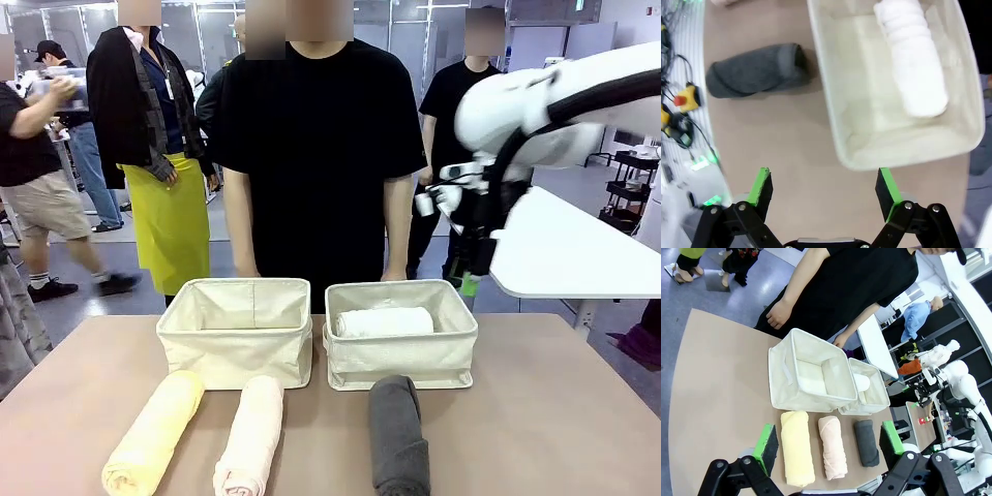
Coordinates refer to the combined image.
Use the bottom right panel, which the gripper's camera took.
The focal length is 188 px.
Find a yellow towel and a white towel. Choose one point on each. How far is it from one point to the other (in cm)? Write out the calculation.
Yellow towel: pixel (798, 446), depth ≈ 47.4 cm
White towel: pixel (861, 382), depth ≈ 89.1 cm
Offset in the image plane ≈ 29.0 cm
Depth offset = 89.1 − 47.4 = 41.7 cm
Total distance = √(offset in the image plane² + depth offset²) = √(29.0² + 41.7²) = 50.8 cm
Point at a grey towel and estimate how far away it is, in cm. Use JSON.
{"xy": [866, 442], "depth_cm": 72.8}
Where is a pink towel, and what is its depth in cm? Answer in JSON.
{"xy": [832, 446], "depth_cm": 57.4}
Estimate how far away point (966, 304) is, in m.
3.501
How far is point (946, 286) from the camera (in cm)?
391.9
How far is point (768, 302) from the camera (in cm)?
202.6
